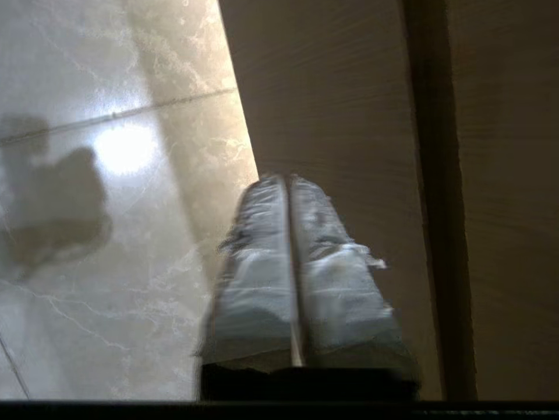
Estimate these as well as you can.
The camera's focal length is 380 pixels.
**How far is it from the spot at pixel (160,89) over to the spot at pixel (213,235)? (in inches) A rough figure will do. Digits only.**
11

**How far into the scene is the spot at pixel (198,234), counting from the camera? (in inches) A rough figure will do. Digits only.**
28

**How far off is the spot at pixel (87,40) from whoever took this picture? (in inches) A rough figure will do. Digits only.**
22

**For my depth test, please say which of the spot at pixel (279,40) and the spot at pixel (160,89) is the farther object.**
spot at pixel (160,89)

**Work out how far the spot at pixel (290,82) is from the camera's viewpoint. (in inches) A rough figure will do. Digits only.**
14

